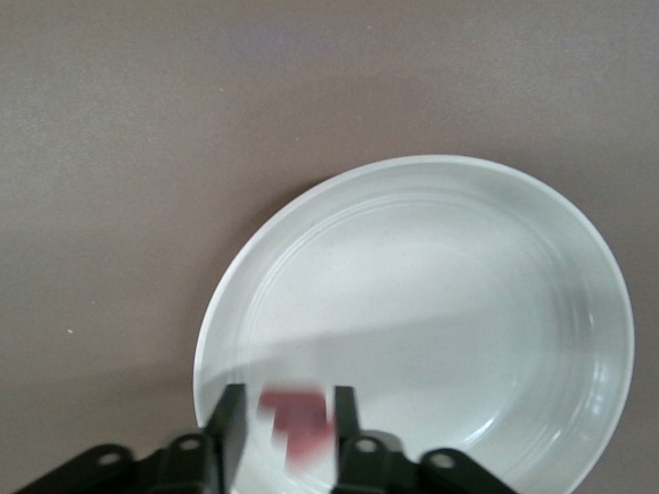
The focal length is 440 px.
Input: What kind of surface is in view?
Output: A plain brownish-grey surface
Input: What distance is point (x=84, y=404) from the camera at in inches? Return JSON.
Output: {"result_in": 8.1}
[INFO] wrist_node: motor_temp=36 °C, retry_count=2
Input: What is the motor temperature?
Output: The motor temperature is 36 °C.
Input: What is the depth value of point (x=545, y=397) in inches? Return JSON.
Output: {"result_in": 8.6}
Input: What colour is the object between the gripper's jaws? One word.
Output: Red
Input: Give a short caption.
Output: Robot gripper over a white dish
